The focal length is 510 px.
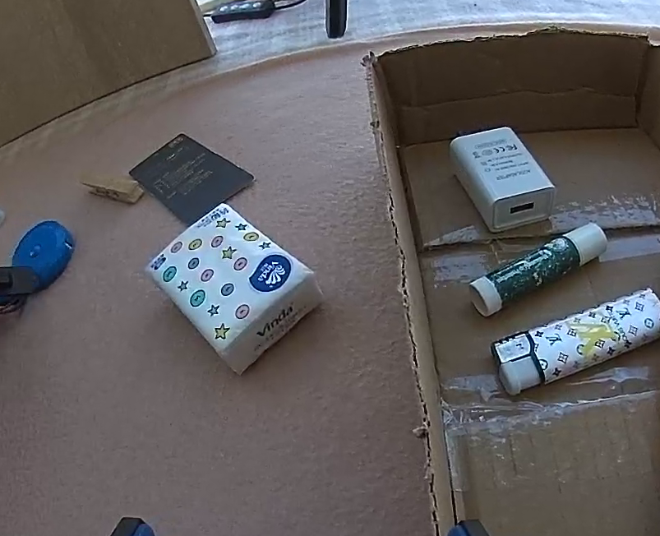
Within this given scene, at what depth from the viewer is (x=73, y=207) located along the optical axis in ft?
1.15

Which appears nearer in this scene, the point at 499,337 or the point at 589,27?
the point at 499,337

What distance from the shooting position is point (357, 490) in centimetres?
18.3

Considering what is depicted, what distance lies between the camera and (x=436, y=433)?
0.442ft

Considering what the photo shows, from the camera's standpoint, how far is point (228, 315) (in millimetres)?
213

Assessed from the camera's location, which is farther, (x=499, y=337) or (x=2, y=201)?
(x=2, y=201)

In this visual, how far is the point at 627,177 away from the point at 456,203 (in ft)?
0.33

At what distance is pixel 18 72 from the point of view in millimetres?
424

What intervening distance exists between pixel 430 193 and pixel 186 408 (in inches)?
6.29

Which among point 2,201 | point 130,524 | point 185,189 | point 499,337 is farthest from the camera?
point 2,201

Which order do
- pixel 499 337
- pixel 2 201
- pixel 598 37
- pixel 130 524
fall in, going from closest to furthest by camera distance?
pixel 130 524 → pixel 499 337 → pixel 598 37 → pixel 2 201

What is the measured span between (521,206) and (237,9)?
15.53 inches

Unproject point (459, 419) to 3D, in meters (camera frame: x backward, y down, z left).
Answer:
(-0.186, 0.057, -0.051)

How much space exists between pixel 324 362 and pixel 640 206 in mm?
181

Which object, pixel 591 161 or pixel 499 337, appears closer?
pixel 499 337

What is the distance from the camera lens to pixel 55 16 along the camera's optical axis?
0.39 m

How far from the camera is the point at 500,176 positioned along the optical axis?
8.72 inches

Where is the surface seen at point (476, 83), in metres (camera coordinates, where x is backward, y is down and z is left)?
(-0.256, -0.103, -0.078)

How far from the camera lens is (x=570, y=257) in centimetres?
20.5

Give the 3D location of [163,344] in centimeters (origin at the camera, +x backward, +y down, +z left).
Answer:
(-24.9, 3.7, 8.5)

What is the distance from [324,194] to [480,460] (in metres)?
0.17

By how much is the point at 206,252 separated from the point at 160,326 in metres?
0.05

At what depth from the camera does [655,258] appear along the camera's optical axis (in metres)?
0.21
